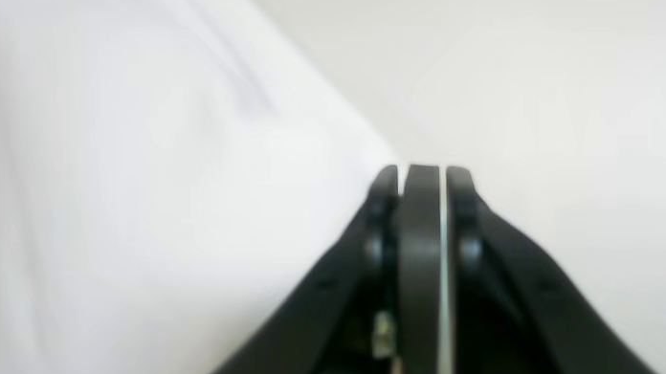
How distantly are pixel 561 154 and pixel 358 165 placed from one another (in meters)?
0.06

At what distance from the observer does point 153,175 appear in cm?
19.7

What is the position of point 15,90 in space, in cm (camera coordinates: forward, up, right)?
(22.1, 3.4, -11.2)

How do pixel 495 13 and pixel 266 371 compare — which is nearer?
pixel 266 371

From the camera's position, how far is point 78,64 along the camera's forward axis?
0.701 ft

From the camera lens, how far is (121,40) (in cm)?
21.0

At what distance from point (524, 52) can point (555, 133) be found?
26 mm

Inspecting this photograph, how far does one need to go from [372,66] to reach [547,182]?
2.62 inches

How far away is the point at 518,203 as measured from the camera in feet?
0.50

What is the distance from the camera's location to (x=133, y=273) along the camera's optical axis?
0.19 meters

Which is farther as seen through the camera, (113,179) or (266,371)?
(113,179)

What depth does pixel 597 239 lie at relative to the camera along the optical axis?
0.14 metres

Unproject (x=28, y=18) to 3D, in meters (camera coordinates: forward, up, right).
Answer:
(0.224, 0.060, -0.108)

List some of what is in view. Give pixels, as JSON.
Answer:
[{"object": "shirt", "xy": [13, 239]}]

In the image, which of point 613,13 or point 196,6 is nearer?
point 613,13

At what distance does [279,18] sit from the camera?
0.617ft

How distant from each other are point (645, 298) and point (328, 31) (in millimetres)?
129

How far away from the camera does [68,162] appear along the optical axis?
20.9 centimetres
